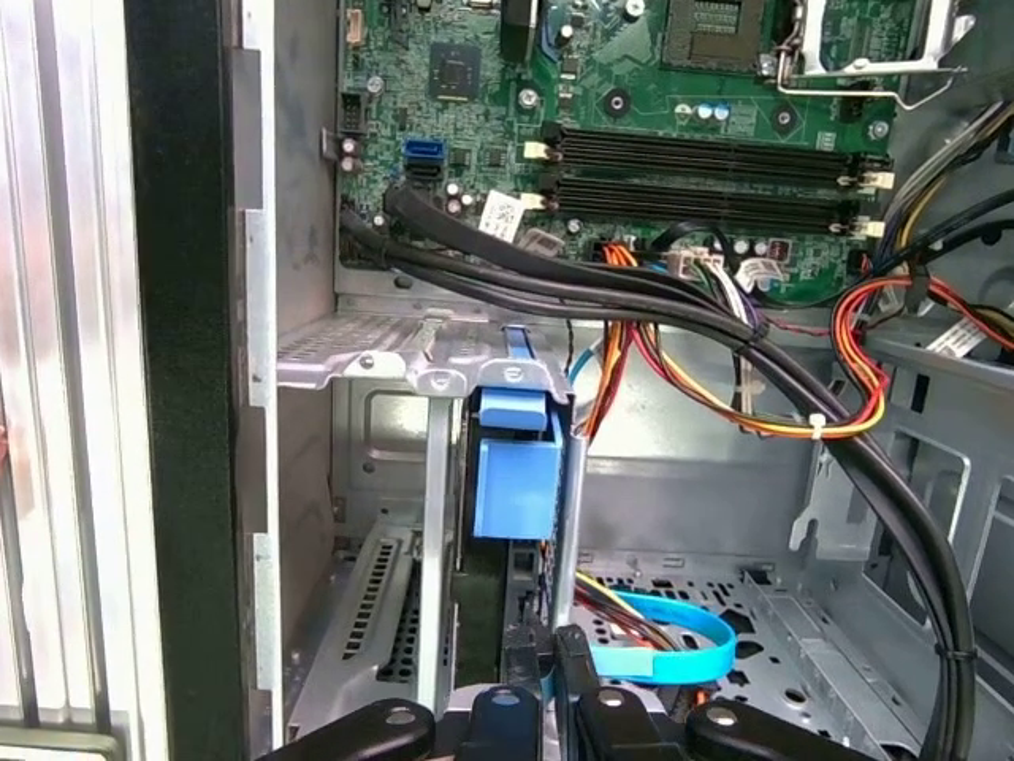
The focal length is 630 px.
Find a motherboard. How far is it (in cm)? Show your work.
Pixel: (628, 118)
Endpoints: (341, 151), (886, 151)
Span in the image = 886 - 341 = 545 px
Real span ≈ 24.4 cm
Distance = focal length * real span / span in the image = 630 * 24.4 / 545 = 28.2 cm
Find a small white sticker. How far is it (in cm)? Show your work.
Pixel: (504, 210)
Endpoints: (495, 235), (508, 196)
Span in the image = sqrt((508 - 495)^2 + (235 - 196)^2) = 41 px
Real span ≈ 1.4 cm
Distance = focal length * real span / span in the image = 630 * 1.4 / 41 = 21.5 cm
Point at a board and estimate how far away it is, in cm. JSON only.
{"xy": [403, 46], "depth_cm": 26.6}
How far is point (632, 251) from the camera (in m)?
0.279
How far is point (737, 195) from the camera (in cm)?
28.0
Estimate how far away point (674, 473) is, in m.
0.334
